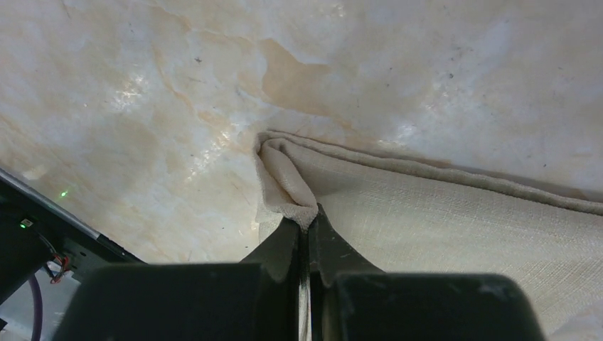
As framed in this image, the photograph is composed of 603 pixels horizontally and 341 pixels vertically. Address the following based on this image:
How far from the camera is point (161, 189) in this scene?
21.2cm

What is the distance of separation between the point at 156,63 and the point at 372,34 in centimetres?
10.4

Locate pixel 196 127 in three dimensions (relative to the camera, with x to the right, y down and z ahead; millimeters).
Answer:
(-60, -24, 168)

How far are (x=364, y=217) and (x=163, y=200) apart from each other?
0.144m

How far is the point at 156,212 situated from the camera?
0.231 m

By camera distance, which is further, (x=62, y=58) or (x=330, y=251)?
(x=62, y=58)

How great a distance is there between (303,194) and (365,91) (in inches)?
2.11

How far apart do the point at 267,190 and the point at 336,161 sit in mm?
38

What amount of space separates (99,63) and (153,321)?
0.570 feet

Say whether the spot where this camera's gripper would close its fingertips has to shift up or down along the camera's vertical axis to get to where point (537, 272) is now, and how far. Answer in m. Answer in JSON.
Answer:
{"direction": "down", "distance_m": 0.035}

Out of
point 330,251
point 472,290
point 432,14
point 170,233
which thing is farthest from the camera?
point 170,233

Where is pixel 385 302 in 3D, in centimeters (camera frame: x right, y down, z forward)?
(0.8, 1.3, 3.1)

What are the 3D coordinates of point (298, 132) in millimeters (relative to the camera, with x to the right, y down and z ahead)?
(-4, -19, 154)

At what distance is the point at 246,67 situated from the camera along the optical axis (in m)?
0.139

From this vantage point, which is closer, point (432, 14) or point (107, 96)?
point (432, 14)

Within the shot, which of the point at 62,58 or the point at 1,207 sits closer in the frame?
the point at 62,58

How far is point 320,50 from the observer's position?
0.414ft

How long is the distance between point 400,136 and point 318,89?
0.043 meters

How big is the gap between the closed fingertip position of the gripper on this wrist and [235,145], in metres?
0.055

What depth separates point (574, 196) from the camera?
0.138 metres

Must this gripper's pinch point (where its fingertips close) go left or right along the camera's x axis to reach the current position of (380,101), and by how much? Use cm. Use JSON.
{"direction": "right", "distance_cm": 3.2}

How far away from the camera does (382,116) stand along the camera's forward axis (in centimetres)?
13.7

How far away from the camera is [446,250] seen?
171 millimetres

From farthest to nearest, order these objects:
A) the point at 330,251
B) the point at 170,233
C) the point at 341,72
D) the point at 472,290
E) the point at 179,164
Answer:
the point at 170,233, the point at 179,164, the point at 341,72, the point at 330,251, the point at 472,290

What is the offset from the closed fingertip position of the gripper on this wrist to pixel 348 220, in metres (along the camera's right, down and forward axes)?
(0.023, 0.009, 0.025)

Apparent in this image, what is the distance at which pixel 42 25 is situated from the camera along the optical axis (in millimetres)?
152

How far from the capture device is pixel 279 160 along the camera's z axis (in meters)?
0.156
